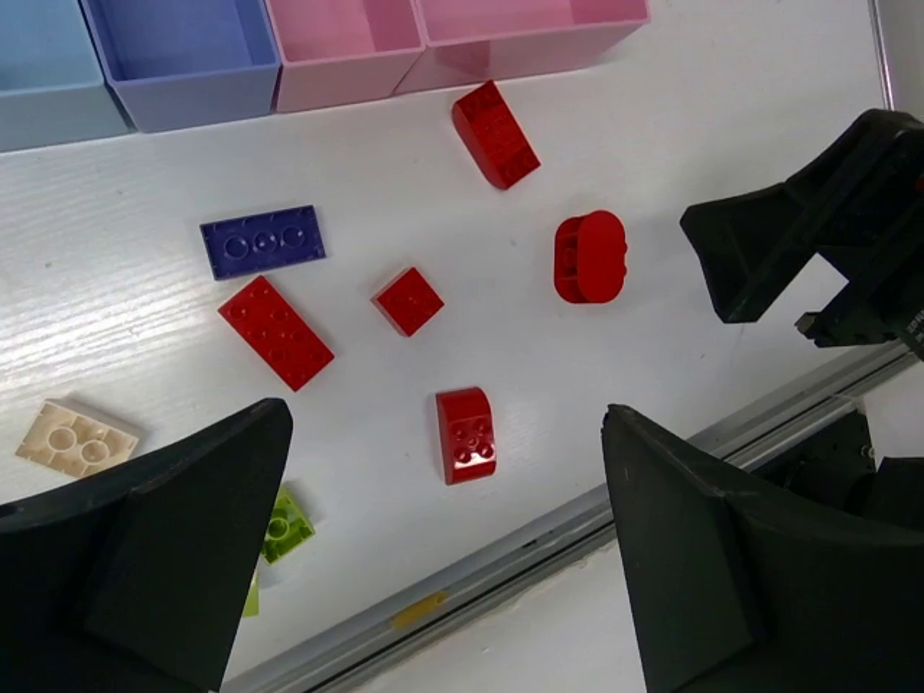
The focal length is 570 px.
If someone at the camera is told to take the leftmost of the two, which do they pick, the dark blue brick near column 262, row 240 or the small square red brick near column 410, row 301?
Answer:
the dark blue brick
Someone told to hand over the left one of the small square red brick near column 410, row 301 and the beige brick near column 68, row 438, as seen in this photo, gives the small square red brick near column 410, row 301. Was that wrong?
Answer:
yes
